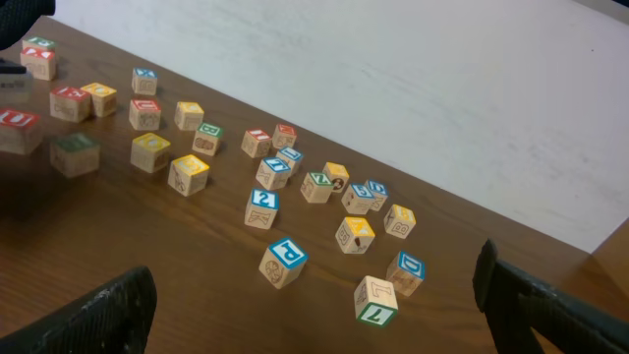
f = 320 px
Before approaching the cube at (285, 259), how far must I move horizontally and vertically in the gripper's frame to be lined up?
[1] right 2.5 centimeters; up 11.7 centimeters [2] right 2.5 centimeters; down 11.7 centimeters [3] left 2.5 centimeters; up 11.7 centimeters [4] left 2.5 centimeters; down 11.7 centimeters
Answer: 4
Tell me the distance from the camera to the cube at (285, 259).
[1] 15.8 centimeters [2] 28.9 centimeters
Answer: 2
